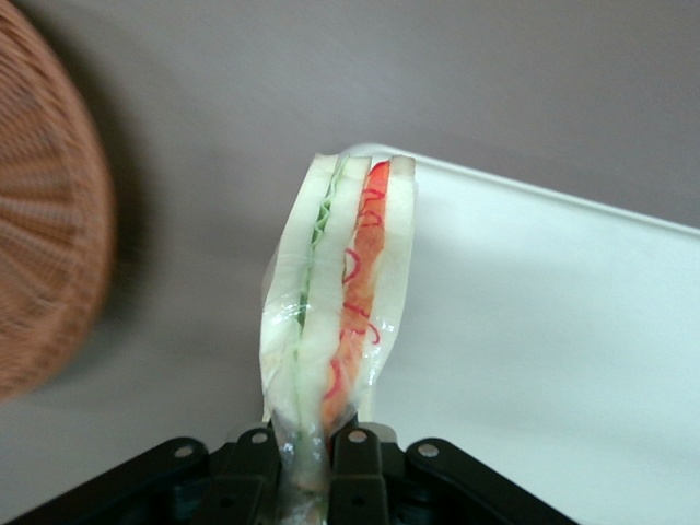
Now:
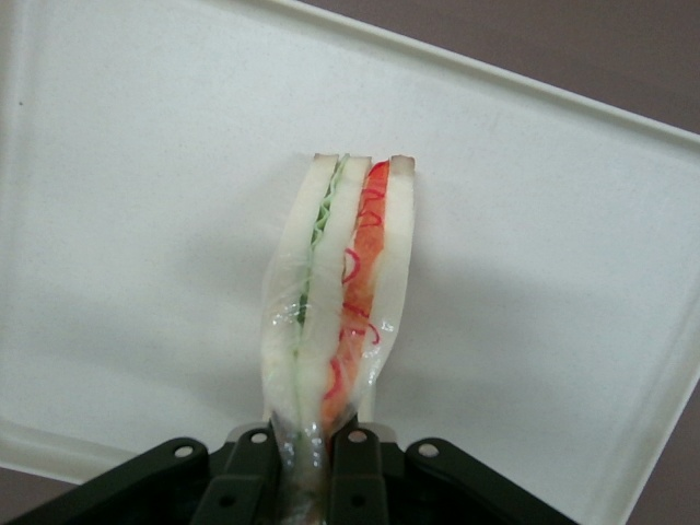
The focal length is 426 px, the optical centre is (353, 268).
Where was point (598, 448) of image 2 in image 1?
out of view
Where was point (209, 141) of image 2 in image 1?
[453, 266]
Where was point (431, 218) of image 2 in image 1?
[605, 312]
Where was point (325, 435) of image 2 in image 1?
moved
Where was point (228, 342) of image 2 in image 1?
[454, 398]
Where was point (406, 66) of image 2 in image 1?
[594, 213]
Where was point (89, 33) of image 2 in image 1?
hidden
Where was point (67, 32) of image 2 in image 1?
hidden
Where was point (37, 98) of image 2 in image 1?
hidden
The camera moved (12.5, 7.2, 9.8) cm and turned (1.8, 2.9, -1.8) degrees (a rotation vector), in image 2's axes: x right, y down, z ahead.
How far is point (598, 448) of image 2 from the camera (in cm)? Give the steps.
In image 1: out of view, so can't triangulate
Depth by eye ≈ 24.1 cm
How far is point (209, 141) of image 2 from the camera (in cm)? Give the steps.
In image 1: (453, 266)
Lens distortion: small
With the camera's turn undone = (453, 266) rotated by (-1.8, -2.9, 1.8) degrees = (430, 282)
Disparity in x = 430 - 209 = 221 px
Pixels from centre = 430 - 353 = 77 px
Depth = (focal length × move right - pixels from centre × move ahead) / disparity = (426 × 12.5 - 77 × 9.8) / 221 = (5325 - 754.6) / 221 = 4570.4 / 221 = 20.7 cm
